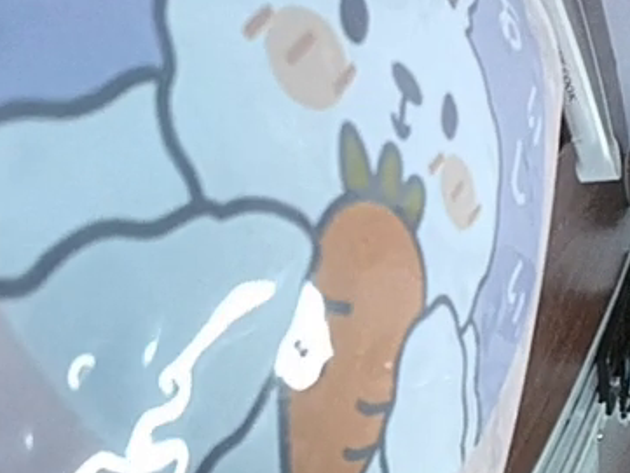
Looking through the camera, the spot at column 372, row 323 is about 0.086 metres away.
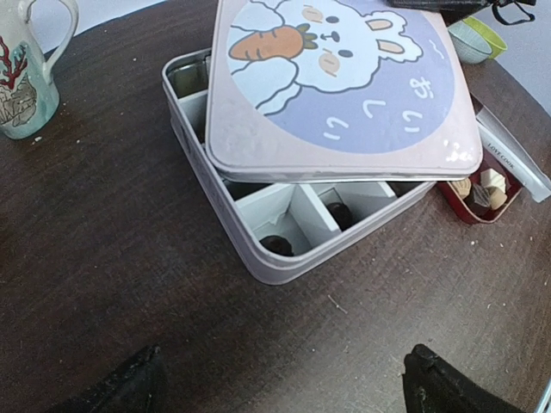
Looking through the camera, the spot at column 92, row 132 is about 0.220 metres away.
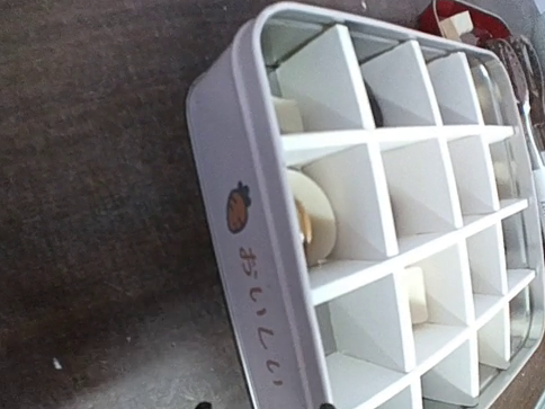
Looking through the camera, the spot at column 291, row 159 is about 0.129 metres away.
